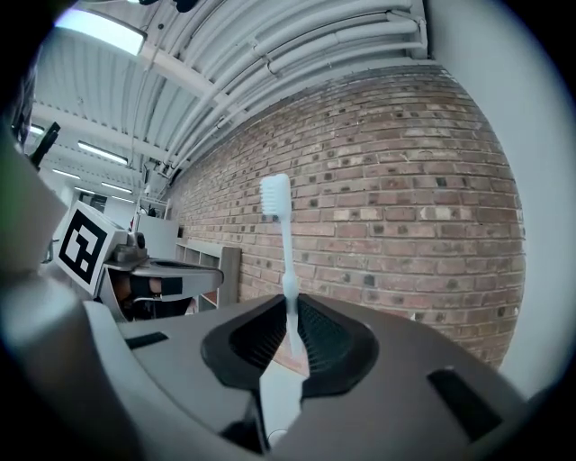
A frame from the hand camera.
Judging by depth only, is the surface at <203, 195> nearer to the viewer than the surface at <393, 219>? no
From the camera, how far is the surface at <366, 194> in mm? about 467 mm
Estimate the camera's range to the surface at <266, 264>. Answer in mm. about 659 mm
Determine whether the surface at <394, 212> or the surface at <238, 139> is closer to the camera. the surface at <394, 212>
